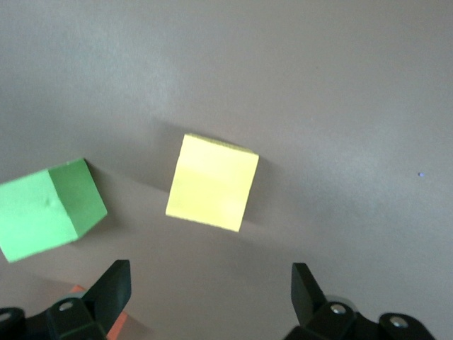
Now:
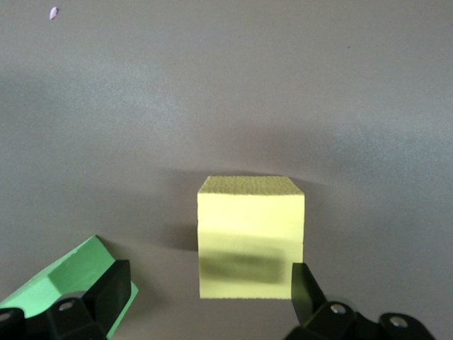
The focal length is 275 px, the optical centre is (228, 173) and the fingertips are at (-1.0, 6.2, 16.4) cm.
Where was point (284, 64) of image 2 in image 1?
[269, 65]
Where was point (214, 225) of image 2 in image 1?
[189, 163]
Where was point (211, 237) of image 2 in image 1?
[185, 173]
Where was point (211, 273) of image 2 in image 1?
[179, 197]
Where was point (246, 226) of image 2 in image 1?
[213, 169]
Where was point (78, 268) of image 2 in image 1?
[68, 176]
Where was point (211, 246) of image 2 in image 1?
[184, 177]
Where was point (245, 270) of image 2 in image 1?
[204, 200]
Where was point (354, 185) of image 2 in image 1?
[296, 170]
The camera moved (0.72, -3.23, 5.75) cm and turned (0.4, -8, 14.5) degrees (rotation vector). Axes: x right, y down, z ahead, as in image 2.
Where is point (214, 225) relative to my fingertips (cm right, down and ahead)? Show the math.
Match in image 1: (189, 163)
Lens distortion: small
Corrected for the turn = (189, 163) rotated by (-0.4, 8, -14.5) degrees = (226, 170)
Shift in y = 170 - 225 = -55 px
Pixels from centre = 170 - 173 = -3 px
Depth = (focal length * move down - pixels from centre * move ahead) / shift = (275 * (-3.23) - (-3) * 5.75) / (-55) = (-888.25 - (-17.25)) / (-55) = -871 / (-55) = 15.8 cm
Right of the camera = (x - centre x) * depth / focal length = (214 - 228) * 15.8 / 275 = -0.8 cm
Down from the camera = (y - centre y) * depth / focal length = (225 - 173) * 15.8 / 275 = 3.0 cm
From the fingertips = (right, down, depth) - fingertips = (-0.8, 3.0, 15.8) - (-1.0, 6.2, 16.4) = (0.2, -3.2, -0.6) cm
Between the fingers? no
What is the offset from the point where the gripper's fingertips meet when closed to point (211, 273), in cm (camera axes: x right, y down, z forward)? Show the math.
Match in image 1: (179, 197)
Lens distortion: small
Corrected for the turn = (179, 197) rotated by (-0.4, 8, -14.5) degrees = (225, 205)
Shift in y = 205 - 273 = -68 px
Pixels from centre = 205 - 173 = 32 px
Depth = (focal length * move down - pixels from centre * move ahead) / shift = (275 * (-3.23) - 32 * 5.75) / (-68) = (-888.25 - 184) / (-68) = -1072.25 / (-68) = 15.8 cm
Right of the camera = (x - centre x) * depth / focal length = (211 - 228) * 15.8 / 275 = -1.0 cm
Down from the camera = (y - centre y) * depth / focal length = (273 - 173) * 15.8 / 275 = 5.7 cm
From the fingertips = (right, down, depth) - fingertips = (-1.0, 5.7, 15.8) - (-1.0, 6.2, 16.4) = (0.0, -0.5, -0.6) cm
Between the fingers? yes
